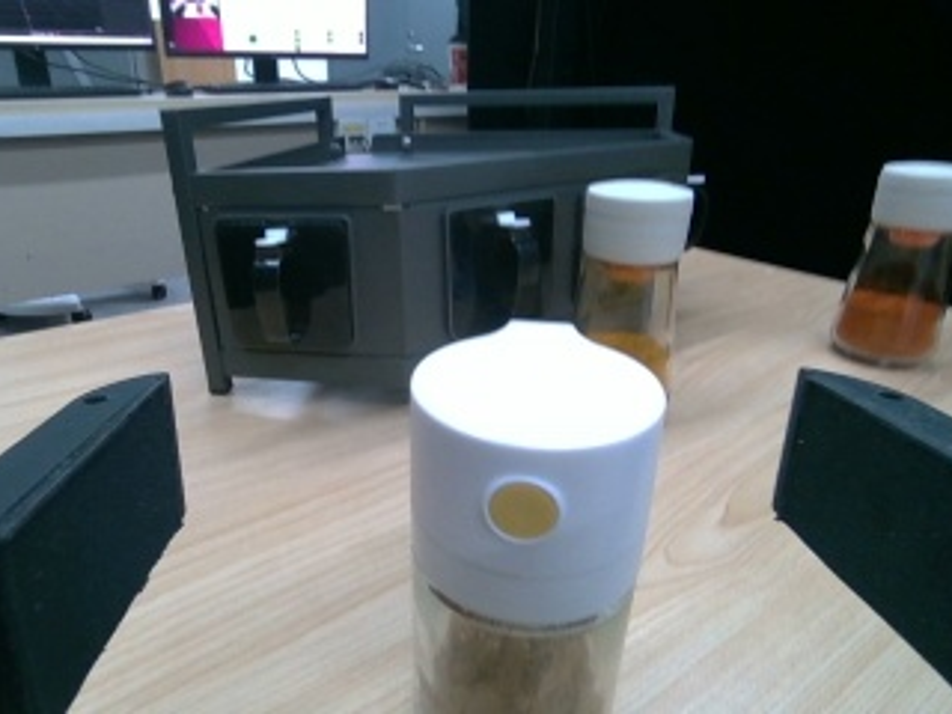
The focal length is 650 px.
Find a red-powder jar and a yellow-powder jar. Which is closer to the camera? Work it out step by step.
Red-powder jar: at (911, 260), depth ≈ 50.9 cm
Yellow-powder jar: at (632, 272), depth ≈ 40.0 cm
Depths: 40.0 < 50.9
Closer: yellow-powder jar
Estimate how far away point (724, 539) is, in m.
0.309
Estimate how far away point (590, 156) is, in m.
0.472
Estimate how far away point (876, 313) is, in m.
0.525
